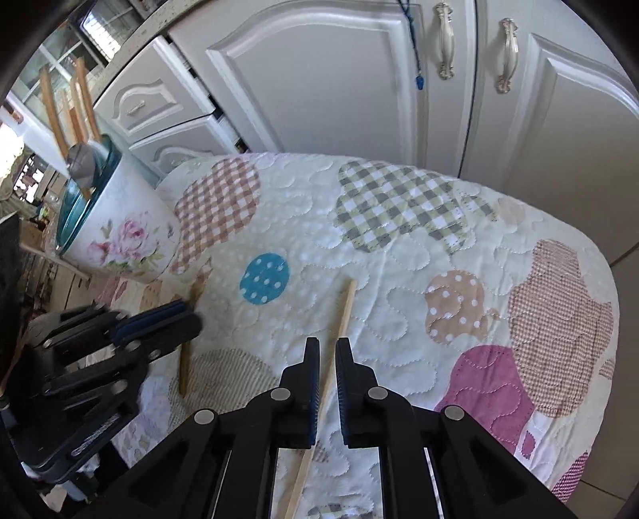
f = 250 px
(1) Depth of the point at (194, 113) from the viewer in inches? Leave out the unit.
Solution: 14.4
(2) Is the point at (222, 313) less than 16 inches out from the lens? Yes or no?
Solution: yes
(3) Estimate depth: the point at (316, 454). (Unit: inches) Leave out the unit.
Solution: 5.3
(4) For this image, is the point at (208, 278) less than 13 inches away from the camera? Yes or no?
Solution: yes
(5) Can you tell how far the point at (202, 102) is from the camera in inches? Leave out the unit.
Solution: 13.3
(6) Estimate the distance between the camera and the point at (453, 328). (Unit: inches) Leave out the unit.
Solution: 5.5
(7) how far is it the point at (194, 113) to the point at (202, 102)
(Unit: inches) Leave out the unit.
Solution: 1.7
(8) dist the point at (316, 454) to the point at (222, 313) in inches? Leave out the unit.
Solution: 5.0
